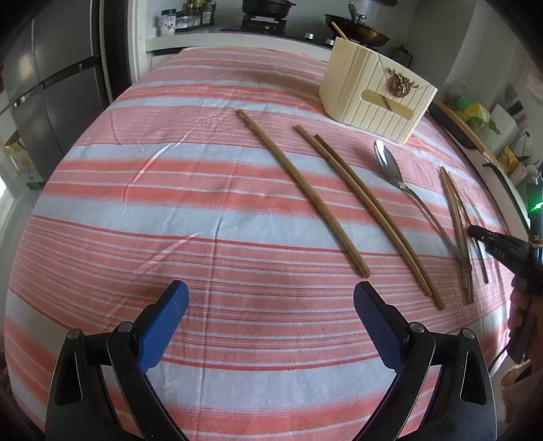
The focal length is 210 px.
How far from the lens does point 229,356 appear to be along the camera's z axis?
0.099 m

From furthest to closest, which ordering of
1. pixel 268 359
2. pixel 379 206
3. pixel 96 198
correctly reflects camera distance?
1. pixel 379 206
2. pixel 96 198
3. pixel 268 359

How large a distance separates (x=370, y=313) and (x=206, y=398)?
0.324 feet

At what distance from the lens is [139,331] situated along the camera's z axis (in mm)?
63

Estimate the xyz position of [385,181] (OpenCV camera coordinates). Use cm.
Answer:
(13.4, -5.0, 21.4)

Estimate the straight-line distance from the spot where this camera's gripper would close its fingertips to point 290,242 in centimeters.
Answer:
3.2

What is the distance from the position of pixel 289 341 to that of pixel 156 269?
0.094m

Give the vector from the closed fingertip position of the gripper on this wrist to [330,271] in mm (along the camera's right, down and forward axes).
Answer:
(43, -2, 11)

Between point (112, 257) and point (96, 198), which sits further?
point (96, 198)

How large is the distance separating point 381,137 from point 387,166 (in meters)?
0.105

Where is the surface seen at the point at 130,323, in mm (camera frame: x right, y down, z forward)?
(-58, 41, 66)

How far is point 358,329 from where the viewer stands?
11.9 cm

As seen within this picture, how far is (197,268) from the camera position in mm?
125

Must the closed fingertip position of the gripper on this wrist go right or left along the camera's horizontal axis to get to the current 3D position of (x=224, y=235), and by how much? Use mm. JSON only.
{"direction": "left", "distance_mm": 31}

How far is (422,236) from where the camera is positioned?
7.02 inches

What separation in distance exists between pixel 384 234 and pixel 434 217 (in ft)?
0.353

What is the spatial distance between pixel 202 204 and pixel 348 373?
0.516ft

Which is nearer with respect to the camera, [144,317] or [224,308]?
[144,317]

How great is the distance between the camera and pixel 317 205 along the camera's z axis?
0.559ft

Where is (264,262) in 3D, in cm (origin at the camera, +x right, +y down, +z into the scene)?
(-0.4, 2.5, 13.7)

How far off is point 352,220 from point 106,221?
0.668 ft

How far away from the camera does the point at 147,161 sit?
6.60 inches

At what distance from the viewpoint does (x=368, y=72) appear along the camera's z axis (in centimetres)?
19.7

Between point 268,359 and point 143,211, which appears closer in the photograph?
point 268,359

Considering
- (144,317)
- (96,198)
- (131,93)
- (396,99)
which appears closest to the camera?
(144,317)

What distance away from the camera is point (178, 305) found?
0.096m

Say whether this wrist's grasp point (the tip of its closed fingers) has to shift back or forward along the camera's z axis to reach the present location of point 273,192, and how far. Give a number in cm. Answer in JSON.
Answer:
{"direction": "forward", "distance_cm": 4.1}
